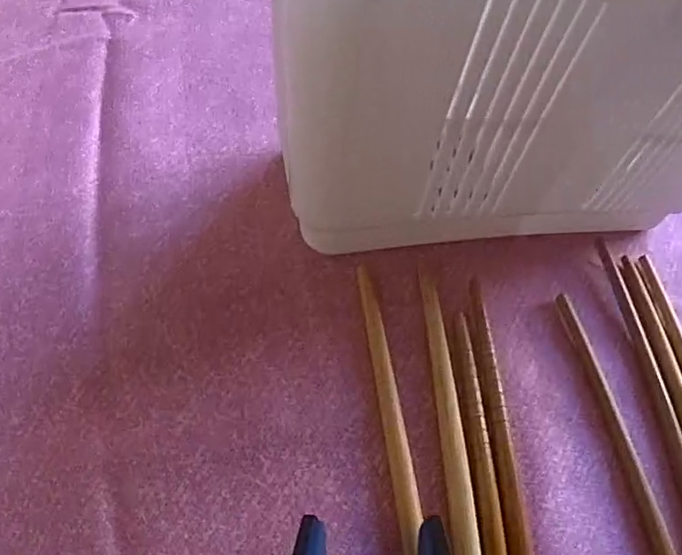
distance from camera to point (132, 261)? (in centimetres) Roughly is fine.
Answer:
16 cm
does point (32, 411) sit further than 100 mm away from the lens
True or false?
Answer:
true
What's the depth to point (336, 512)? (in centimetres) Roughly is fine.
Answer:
13 cm
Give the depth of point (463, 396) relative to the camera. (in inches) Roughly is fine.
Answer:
6 in
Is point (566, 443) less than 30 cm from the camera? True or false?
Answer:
true
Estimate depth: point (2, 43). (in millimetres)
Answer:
216 mm
